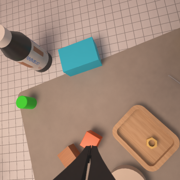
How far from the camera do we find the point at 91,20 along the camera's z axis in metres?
0.323

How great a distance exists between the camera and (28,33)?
0.360 m

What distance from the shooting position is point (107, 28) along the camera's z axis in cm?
31.0

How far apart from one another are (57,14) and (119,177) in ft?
1.139

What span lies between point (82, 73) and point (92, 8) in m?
0.142

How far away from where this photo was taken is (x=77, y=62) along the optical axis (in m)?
0.276

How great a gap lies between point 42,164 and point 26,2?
366mm

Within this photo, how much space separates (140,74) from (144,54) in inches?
1.51

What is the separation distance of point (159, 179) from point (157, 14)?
0.294m

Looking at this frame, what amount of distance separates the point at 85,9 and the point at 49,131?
0.266 m

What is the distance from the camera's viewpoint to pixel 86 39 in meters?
0.278

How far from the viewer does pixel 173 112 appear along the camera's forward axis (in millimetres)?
252

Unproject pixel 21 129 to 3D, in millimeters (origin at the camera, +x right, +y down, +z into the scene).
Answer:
(-141, 81, 325)

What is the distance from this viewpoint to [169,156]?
0.233 metres

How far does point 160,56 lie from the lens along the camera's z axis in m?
0.272

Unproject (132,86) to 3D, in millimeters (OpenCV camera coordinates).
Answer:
(78, -6, 277)

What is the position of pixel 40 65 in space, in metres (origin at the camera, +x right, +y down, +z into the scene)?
(-0.096, -0.048, 0.305)

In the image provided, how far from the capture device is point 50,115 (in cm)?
31.2
